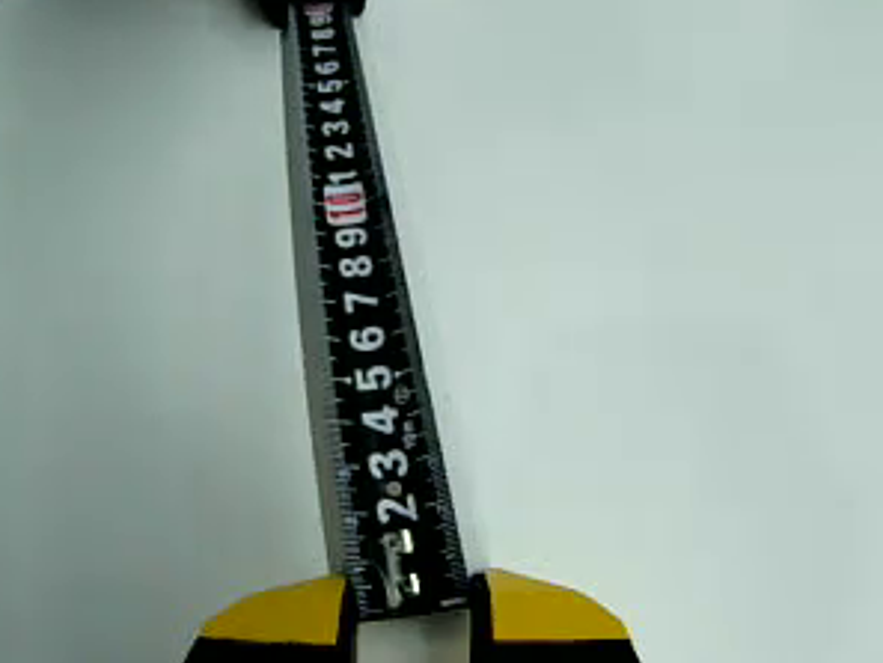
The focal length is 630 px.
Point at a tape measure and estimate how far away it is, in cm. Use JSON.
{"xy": [396, 527], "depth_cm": 12.0}
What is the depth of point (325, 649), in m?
0.075
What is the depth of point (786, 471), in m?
0.133
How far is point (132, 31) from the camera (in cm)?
22.2
